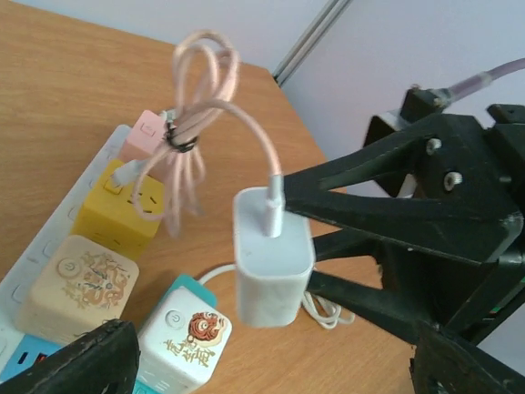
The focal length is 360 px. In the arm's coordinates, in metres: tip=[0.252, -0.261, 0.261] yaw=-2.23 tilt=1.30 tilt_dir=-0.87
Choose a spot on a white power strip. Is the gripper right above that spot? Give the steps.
White power strip: at (2, 338)
Going straight down, the gripper lands: below the picture
Gap right in the picture ≈ -0.066 m
Gap up in the picture ≈ 0.063 m
Picture right, in the arm's axes = (cos(yaw), sin(yaw)) = (cos(-2.23), sin(-2.23)) = (-0.612, -0.790)
Picture up, in the arm's axes = (-sin(yaw), cos(yaw)) = (0.790, -0.612)
Move = gap right · picture right + gap up · picture up = -0.066 · (-0.612, -0.790) + 0.063 · (0.790, -0.612) = (0.090, 0.014) m
Target = tip + move = (0.252, -0.261) + (0.090, 0.014) = (0.342, -0.247) m
Distance to move = √(0.090² + 0.014²) = 0.091 m
Lined up (within 0.02 m)? 0.091 ≥ 0.02, so no
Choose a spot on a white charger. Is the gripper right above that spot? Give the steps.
White charger: at (275, 266)
Going straight down, the gripper lands: below the picture
Gap right in the picture ≈ 0.006 m
Gap up in the picture ≈ 0.031 m
Picture right, in the arm's axes = (cos(yaw), sin(yaw)) = (cos(-2.23), sin(-2.23)) = (-0.612, -0.790)
Picture up, in the arm's axes = (-sin(yaw), cos(yaw)) = (0.790, -0.612)
Move = gap right · picture right + gap up · picture up = 0.006 · (-0.612, -0.790) + 0.031 · (0.790, -0.612) = (0.021, -0.024) m
Target = tip + move = (0.252, -0.261) + (0.021, -0.024) = (0.273, -0.285) m
Distance to move = √(0.021² + (-0.024)²) = 0.032 m
Lined up (within 0.02 m)? 0.032 ≥ 0.02, so no
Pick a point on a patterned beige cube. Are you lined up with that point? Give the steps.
Patterned beige cube: at (83, 288)
Going straight down, the gripper lands: below the picture
Gap right in the picture ≈ -0.037 m
Gap up in the picture ≈ 0.083 m
Picture right, in the arm's axes = (cos(yaw), sin(yaw)) = (cos(-2.23), sin(-2.23)) = (-0.612, -0.790)
Picture up, in the arm's axes = (-sin(yaw), cos(yaw)) = (0.790, -0.612)
Move = gap right · picture right + gap up · picture up = -0.037 · (-0.612, -0.790) + 0.083 · (0.790, -0.612) = (0.088, -0.022) m
Target = tip + move = (0.252, -0.261) + (0.088, -0.022) = (0.340, -0.283) m
Distance to move = √(0.088² + (-0.022)²) = 0.091 m
Lined up (within 0.02 m)? 0.091 ≥ 0.02, so no
